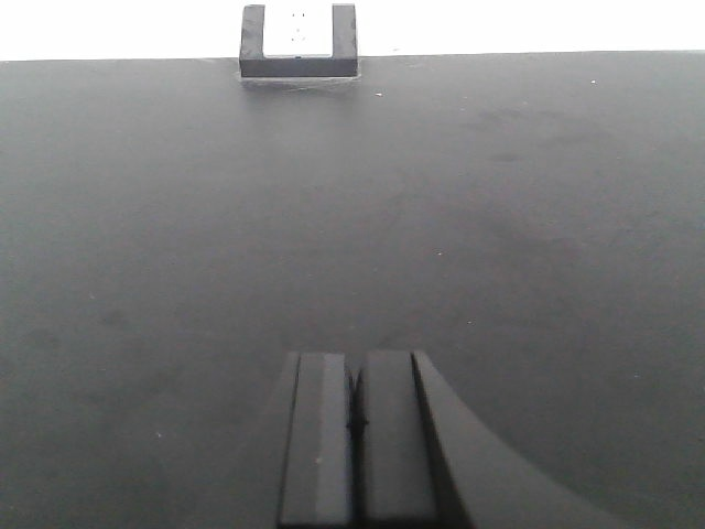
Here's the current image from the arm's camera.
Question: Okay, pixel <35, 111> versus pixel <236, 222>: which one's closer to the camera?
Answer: Pixel <236, 222>.

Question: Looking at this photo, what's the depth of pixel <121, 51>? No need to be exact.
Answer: 30 inches.

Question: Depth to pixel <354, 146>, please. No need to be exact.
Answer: 21 inches.

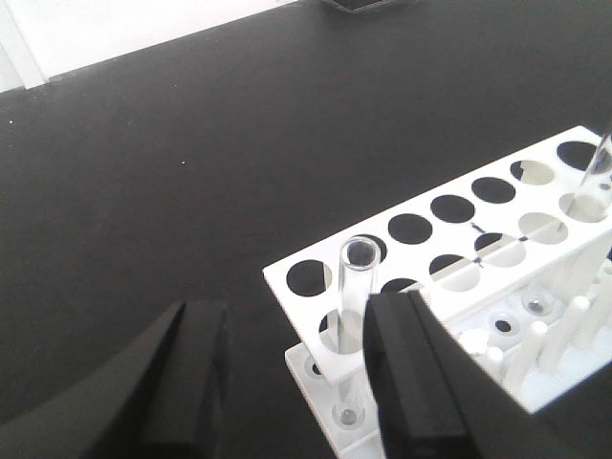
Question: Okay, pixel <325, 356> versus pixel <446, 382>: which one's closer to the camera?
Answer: Pixel <446, 382>.

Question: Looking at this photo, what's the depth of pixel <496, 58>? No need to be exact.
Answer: 22 inches.

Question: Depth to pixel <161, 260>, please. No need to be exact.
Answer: 15 inches.

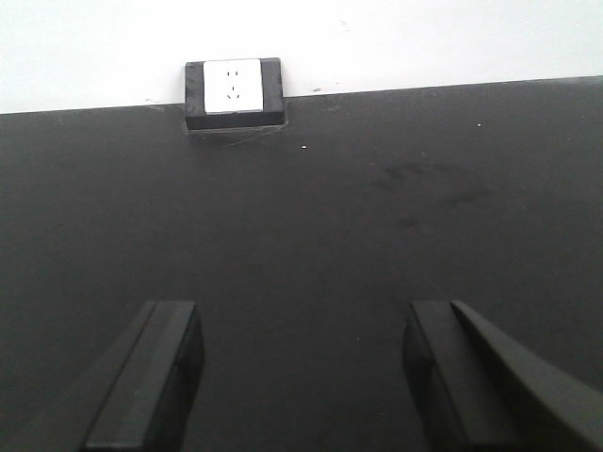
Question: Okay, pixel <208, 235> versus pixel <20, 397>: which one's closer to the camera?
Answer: Pixel <20, 397>.

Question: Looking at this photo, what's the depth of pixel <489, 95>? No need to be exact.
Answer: 29 inches.

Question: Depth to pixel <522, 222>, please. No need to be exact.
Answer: 21 inches.

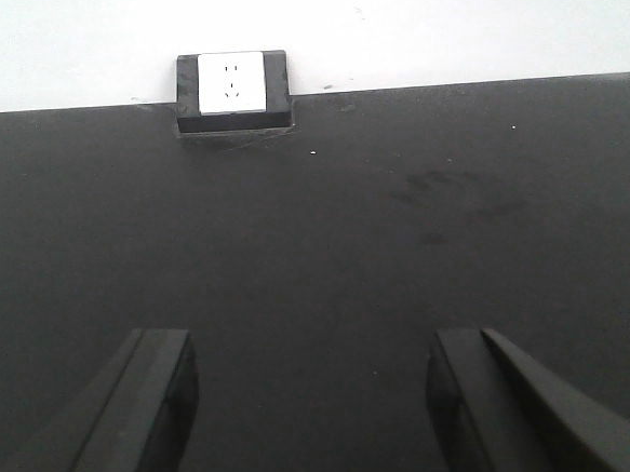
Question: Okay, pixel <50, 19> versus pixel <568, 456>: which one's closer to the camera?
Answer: Pixel <568, 456>.

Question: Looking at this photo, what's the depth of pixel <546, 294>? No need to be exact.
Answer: 19 inches.

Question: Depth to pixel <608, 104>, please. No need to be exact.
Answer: 28 inches.

